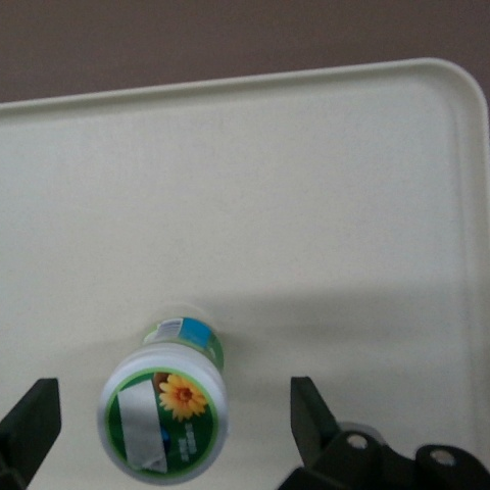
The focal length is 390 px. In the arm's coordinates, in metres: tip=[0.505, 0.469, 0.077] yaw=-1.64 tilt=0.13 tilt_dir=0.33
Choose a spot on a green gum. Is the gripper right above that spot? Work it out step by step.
Green gum: pixel (163, 412)
Going straight down, the gripper lands at: (177, 380)
Offset right in the image ≈ -0.005 m
Offset up in the image ≈ -0.012 m
Image right, in the arm's axes = (cos(yaw), sin(yaw)) = (cos(-1.64), sin(-1.64)) = (-0.069, -0.998)
Image up, in the arm's axes = (-sin(yaw), cos(yaw)) = (0.998, -0.069)
Move = offset right × image right + offset up × image up = -0.005 × (-0.069, -0.998) + (-0.012) × (0.998, -0.069) = (-0.012, 0.006) m
Goal = tip + move = (0.505, 0.469) + (-0.012, 0.006) = (0.493, 0.475) m
Length of the move = √((-0.012)² + 0.006²) = 0.013 m
Lined up (within 0.02 m)? 0.013 < 0.02, so yes
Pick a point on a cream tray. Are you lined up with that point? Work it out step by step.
Cream tray: pixel (177, 204)
Going straight down, the gripper lands at: (177, 380)
Offset right in the image ≈ -0.008 m
Offset up in the image ≈ 0.078 m
Image right, in the arm's axes = (cos(yaw), sin(yaw)) = (cos(-1.64), sin(-1.64)) = (-0.069, -0.998)
Image up, in the arm's axes = (-sin(yaw), cos(yaw)) = (0.998, -0.069)
Move = offset right × image right + offset up × image up = -0.008 × (-0.069, -0.998) + 0.078 × (0.998, -0.069) = (0.078, 0.003) m
Goal = tip + move = (0.505, 0.469) + (0.078, 0.003) = (0.583, 0.472) m
Length of the move = √(0.078² + 0.003²) = 0.078 m
Lined up (within 0.02 m)? 0.078 ≥ 0.02, so no
